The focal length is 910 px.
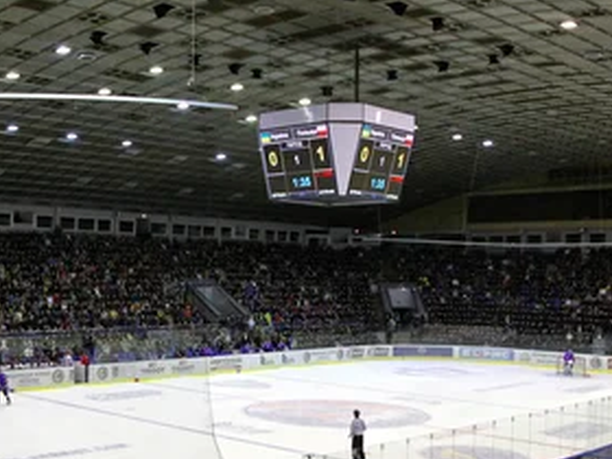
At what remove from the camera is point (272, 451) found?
2027 cm

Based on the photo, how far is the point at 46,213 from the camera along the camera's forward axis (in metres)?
45.2

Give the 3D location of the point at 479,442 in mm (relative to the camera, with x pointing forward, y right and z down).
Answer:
(17192, 3191, 3958)

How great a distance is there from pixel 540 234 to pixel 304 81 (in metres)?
31.9

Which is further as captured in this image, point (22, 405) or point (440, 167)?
point (440, 167)

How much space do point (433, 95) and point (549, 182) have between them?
27263 mm

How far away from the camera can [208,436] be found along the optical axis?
72.2 feet

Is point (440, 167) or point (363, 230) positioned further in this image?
point (363, 230)

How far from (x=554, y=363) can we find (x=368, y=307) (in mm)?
13540

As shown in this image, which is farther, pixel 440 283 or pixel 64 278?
pixel 440 283

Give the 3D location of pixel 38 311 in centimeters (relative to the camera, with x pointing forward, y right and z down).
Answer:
(3676, -1110, 338)

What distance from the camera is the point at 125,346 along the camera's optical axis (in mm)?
32610

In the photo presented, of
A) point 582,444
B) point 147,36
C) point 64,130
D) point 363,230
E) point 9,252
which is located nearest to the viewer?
point 582,444

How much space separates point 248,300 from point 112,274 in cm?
777

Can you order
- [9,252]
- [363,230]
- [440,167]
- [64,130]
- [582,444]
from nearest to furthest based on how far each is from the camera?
[582,444]
[64,130]
[9,252]
[440,167]
[363,230]

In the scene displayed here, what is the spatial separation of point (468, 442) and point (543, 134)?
25.0m

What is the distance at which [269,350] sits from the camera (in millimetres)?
39477

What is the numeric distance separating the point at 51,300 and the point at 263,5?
21.6 m

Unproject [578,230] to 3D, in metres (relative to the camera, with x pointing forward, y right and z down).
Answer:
(55.16, 15.51, 0.16)

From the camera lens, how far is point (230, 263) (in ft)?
163

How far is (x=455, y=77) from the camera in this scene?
28.3 meters

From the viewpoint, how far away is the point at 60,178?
4037cm

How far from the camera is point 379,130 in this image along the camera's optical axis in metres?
19.7
